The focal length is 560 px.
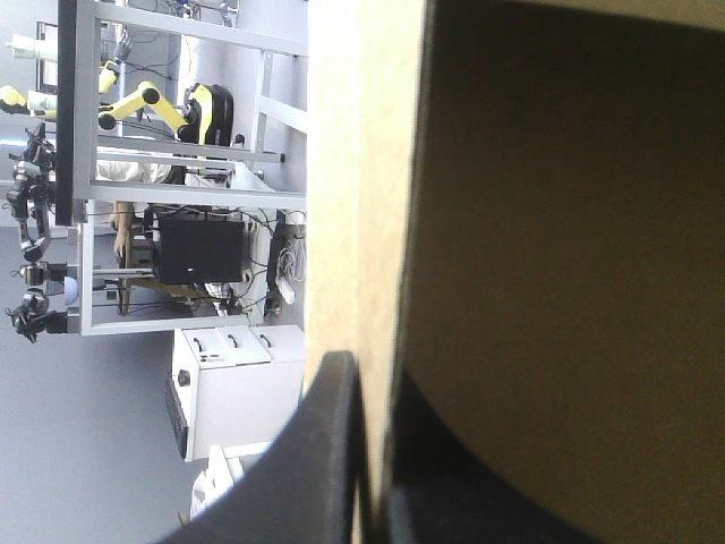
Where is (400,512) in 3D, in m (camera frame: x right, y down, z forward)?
(0.005, 0.030, 0.064)

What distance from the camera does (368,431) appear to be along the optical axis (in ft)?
0.305

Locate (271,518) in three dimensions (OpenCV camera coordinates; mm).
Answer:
(-10, 31, 63)

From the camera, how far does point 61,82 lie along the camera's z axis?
1305mm

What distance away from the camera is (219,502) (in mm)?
68

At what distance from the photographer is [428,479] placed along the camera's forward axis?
0.233 ft

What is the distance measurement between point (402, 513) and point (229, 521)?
19mm

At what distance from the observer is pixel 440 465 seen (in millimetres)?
75

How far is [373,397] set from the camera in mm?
95

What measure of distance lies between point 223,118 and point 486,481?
11.031 feet

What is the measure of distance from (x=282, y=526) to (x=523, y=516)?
2.6 centimetres

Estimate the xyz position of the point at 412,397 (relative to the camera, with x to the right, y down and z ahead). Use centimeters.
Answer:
(0.9, 2.6, 9.4)

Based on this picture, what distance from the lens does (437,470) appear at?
0.073 m

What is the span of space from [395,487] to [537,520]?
17mm

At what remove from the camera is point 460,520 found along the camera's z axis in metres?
0.061

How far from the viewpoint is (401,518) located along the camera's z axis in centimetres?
6.3

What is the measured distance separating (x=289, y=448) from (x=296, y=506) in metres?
0.015
